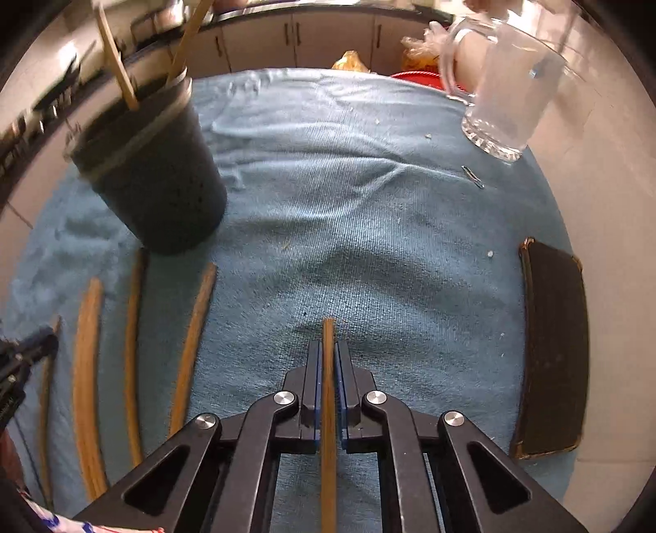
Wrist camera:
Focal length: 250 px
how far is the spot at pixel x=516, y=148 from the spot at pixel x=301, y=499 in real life 35.4 centimeters.
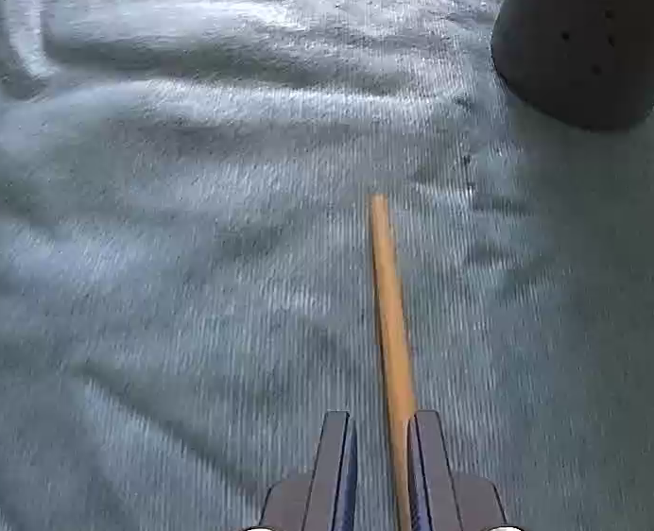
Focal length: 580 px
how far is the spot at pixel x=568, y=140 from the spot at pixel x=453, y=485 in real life 15.8 centimeters.
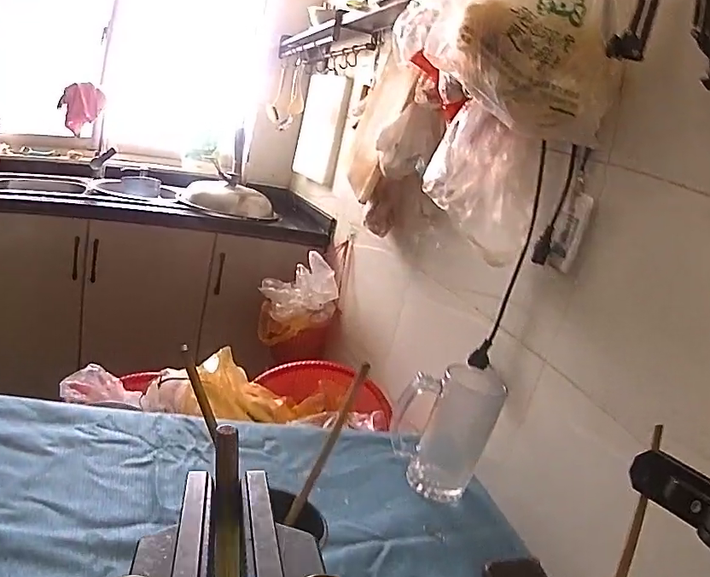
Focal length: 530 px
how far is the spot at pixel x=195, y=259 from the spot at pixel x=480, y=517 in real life 113.8 centimeters.
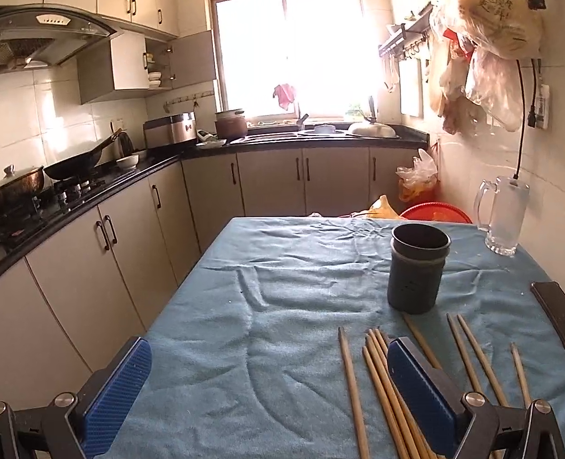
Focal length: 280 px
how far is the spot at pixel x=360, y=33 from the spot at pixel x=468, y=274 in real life 200.9 centimeters.
